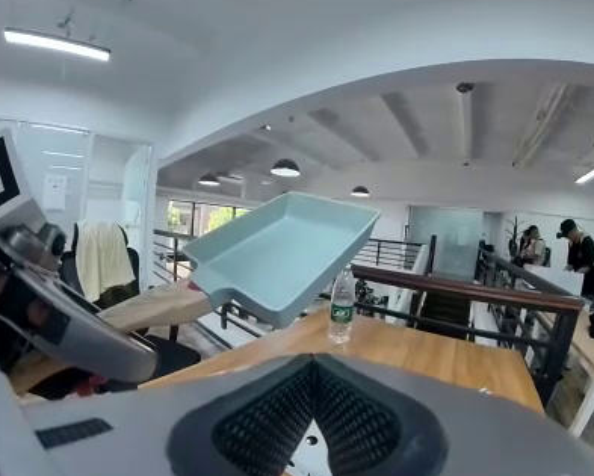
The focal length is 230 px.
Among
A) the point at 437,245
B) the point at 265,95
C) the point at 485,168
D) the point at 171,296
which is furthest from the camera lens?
the point at 437,245

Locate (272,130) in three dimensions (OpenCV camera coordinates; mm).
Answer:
(-544, -2294, 4620)

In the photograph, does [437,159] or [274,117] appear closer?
[274,117]

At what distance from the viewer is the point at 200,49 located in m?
2.42

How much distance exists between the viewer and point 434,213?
5455 mm

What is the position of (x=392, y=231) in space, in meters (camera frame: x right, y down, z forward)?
(2.555, -0.163, 5.785)

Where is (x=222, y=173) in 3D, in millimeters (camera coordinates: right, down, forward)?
(-1944, -1685, 5736)

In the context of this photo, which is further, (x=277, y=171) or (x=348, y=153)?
(x=348, y=153)

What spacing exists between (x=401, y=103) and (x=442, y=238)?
12.072ft

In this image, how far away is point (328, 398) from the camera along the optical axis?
0.08m

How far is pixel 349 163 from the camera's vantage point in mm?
6043

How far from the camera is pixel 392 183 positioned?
559.4 cm

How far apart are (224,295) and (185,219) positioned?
19.541 ft

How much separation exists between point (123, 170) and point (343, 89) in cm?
342.2

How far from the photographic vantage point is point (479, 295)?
0.83m

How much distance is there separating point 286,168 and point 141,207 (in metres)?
2.32

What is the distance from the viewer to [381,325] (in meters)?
0.98

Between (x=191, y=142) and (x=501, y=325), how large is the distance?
13.660 ft

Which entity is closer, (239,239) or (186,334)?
(239,239)

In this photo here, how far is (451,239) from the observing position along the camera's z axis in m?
5.19

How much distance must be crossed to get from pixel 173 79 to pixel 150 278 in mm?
3121

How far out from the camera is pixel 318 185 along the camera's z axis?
6665 mm

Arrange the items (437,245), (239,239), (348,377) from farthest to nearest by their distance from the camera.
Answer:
1. (437,245)
2. (239,239)
3. (348,377)
